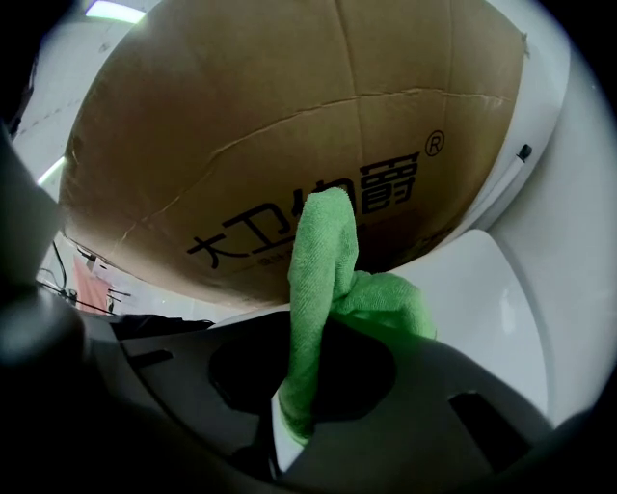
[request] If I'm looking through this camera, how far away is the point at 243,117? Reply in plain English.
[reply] The distance from the camera to the point at 243,117 is 3.2 inches.
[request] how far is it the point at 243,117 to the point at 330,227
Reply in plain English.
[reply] The vector from the point at 243,117 to the point at 330,227 has a length of 4.0 inches.
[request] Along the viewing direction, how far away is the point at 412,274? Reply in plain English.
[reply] The camera sees the point at 412,274 at a depth of 4.0 inches.
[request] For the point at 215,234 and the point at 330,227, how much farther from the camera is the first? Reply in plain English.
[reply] Taking the point at 330,227 as the reference, the point at 215,234 is farther away by 3.3 inches.
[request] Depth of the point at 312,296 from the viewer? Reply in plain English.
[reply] The distance between the camera and the point at 312,296 comes out to 3.2 inches.
